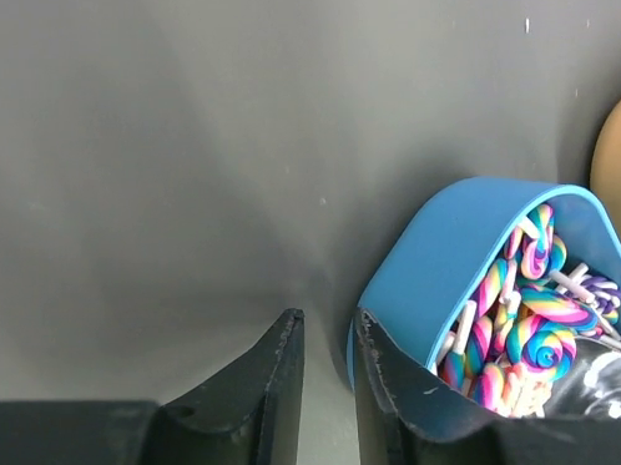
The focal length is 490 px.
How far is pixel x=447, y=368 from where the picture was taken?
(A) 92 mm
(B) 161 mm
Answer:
B
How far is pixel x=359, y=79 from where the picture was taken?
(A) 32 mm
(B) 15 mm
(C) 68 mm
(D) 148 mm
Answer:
D
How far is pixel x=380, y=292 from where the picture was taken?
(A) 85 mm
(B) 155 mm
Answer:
B
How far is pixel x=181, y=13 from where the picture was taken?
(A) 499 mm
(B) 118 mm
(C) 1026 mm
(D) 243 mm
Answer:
B
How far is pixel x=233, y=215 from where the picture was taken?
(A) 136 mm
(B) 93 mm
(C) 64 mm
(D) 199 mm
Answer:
A
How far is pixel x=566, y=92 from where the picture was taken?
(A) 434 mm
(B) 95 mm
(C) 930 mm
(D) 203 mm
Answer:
D
